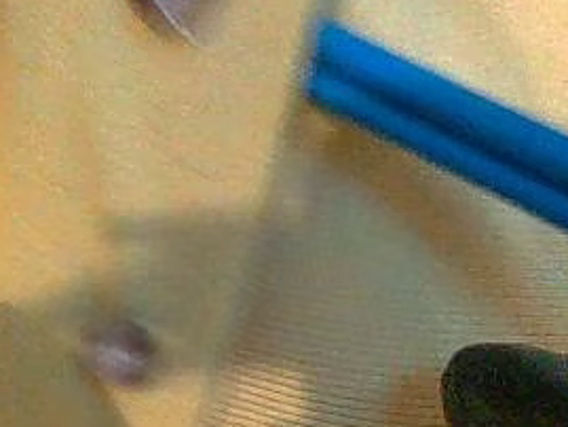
Query: What distance is the surface at column 425, row 375 from the camera at?
Result: ~10.9 centimeters.
Query: Camera-to-surface at column 408, row 132 range?
Result: ~10.5 centimeters.
Query: Is the surface at column 514, row 292 more distant from the camera than 7.9 centimeters?
Result: Yep.
Query: Along the viewing direction, how far away is the surface at column 404, row 398?
Result: ~10.9 centimeters.
Query: Estimate the distance that separates the surface at column 425, row 375 and the surface at column 514, row 292.
Result: ~1.6 centimeters.
Query: Let me know whether the surface at column 353, row 250 is farther from the camera than 6 centimeters.
Result: Yep.
